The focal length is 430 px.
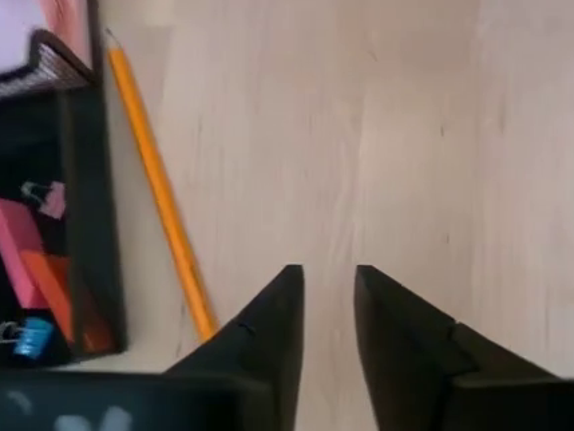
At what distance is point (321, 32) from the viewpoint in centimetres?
19.6

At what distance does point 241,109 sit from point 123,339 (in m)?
0.108

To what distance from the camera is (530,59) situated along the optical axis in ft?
0.600

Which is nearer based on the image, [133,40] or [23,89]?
[23,89]

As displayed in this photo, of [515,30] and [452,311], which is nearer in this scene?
[452,311]

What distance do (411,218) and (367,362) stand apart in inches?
3.65

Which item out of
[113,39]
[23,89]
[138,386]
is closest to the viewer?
[138,386]

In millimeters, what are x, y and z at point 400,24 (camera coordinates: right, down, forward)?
(51, -85, 193)

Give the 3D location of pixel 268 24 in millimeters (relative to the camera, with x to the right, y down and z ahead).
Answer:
(-9, -89, 200)

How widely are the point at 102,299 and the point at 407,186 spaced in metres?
0.127

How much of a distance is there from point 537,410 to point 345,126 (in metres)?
0.156

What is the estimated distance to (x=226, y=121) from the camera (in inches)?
7.53

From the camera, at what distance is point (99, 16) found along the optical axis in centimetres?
21.1

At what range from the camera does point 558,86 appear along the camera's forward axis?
0.179 m

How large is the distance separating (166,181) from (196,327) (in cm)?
6.4

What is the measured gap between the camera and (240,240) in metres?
0.178

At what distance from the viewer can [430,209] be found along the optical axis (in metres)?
0.173

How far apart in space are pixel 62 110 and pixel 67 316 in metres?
0.077

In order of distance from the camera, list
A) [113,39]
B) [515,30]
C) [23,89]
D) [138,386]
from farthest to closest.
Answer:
[113,39] → [515,30] → [23,89] → [138,386]

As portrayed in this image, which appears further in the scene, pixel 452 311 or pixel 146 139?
pixel 146 139

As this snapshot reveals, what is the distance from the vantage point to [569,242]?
6.51 inches

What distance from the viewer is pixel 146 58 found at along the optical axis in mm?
203

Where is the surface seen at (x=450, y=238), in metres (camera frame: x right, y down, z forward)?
(0.063, 0.009, 0.170)
